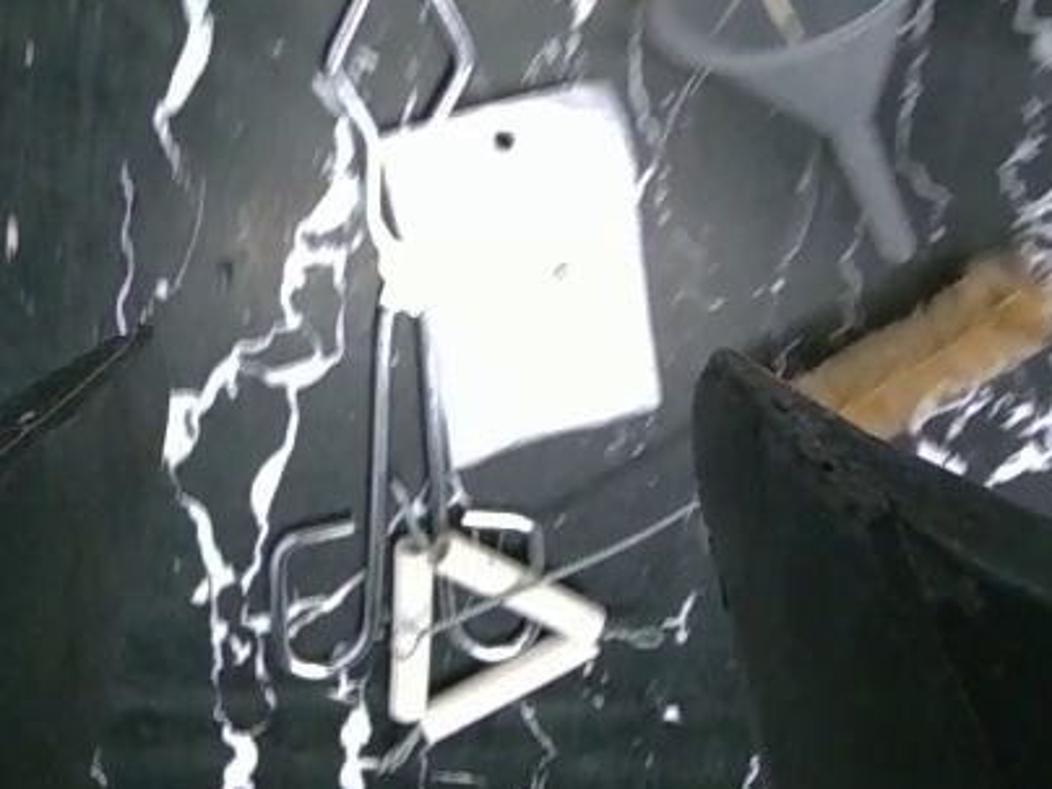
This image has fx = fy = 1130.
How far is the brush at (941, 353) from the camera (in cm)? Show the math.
True size ≈ 2.5 cm
Endpoints: (915, 313), (967, 391)
Size in pixels = √((967 − 915)² + (391 − 313)²) = 94 px
Distance from the camera = focal length × true size / size in pixels = 1130 × 2.5 / 94 = 30.1 cm
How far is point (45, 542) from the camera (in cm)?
10.8
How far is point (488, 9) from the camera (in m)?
0.269
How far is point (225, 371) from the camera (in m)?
0.286
